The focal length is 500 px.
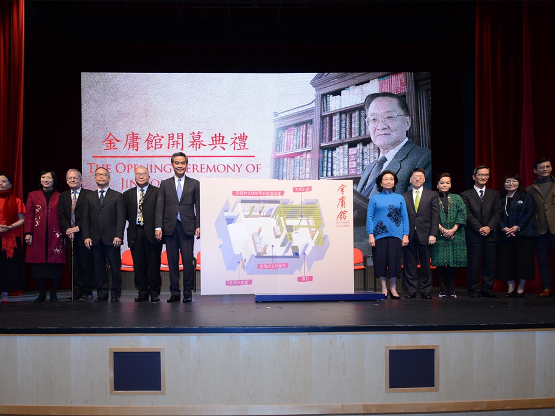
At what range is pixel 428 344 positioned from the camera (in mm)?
3019

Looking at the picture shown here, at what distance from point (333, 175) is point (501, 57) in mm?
2698

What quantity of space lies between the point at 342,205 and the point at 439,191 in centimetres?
117

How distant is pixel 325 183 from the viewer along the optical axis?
4851 mm

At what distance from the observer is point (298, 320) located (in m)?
3.31

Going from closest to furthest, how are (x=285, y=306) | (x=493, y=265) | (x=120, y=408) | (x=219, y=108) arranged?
(x=120, y=408) < (x=285, y=306) < (x=493, y=265) < (x=219, y=108)

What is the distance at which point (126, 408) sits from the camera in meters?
2.89

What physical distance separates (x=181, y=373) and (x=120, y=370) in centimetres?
36

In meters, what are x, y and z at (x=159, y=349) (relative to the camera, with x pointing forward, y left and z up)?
(2.96, 0.70, -0.84)

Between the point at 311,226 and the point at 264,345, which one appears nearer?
the point at 264,345

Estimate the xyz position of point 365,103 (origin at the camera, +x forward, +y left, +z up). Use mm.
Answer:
(7578, -1335, 1575)

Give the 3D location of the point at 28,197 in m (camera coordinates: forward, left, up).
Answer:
(5.09, 2.54, 0.11)

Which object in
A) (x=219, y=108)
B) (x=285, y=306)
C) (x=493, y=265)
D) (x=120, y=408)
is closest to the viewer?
(x=120, y=408)

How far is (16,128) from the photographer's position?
594cm

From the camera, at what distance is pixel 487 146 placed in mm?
6519

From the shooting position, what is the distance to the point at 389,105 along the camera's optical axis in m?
7.56

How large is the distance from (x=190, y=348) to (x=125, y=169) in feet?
16.1

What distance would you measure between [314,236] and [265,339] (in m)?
1.92

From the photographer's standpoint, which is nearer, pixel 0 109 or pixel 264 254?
pixel 264 254

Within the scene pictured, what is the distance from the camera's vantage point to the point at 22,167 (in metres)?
7.85

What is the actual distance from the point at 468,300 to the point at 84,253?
3.79 meters

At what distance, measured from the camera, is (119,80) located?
7.41 m

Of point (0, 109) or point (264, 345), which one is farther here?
point (0, 109)
